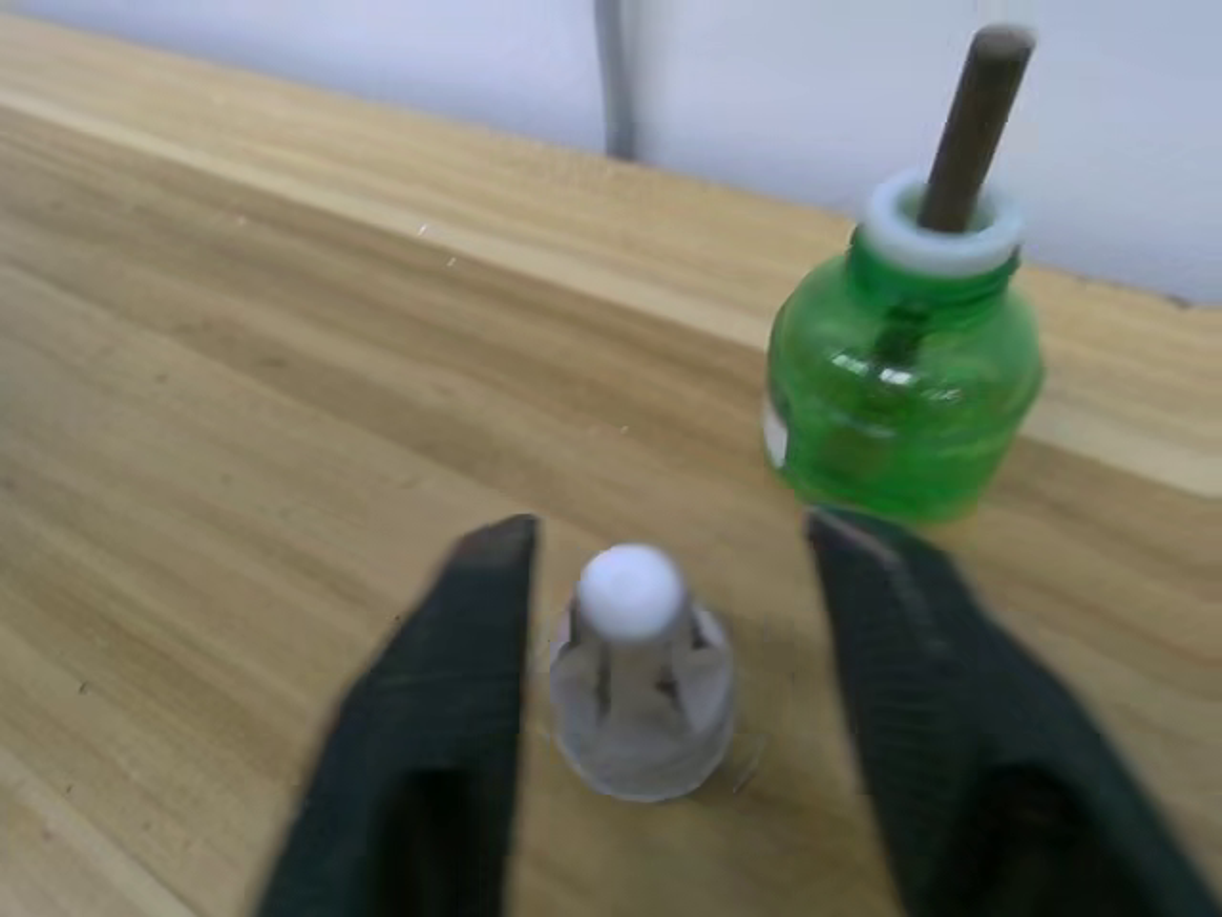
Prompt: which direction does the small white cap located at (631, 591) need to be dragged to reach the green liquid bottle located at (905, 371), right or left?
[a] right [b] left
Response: a

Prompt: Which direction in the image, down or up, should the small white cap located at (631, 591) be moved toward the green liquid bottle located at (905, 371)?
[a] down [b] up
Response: b

